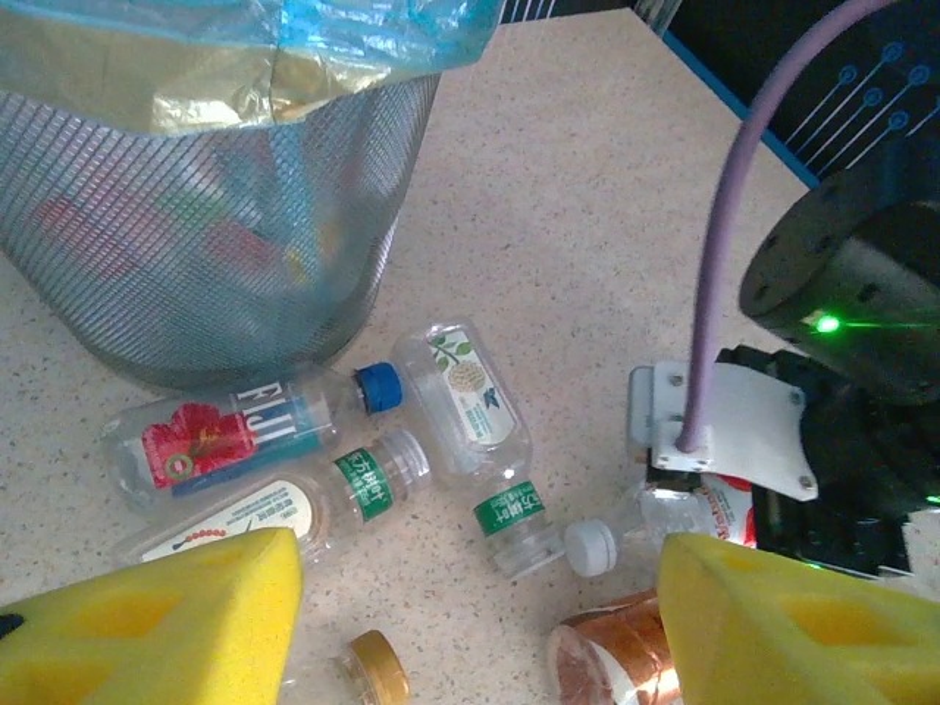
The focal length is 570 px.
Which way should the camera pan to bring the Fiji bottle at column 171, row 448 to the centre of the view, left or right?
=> Left
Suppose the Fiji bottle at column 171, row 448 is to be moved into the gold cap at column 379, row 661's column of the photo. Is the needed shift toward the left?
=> No
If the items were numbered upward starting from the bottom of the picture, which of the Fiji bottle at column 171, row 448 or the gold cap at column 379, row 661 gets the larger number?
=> The Fiji bottle
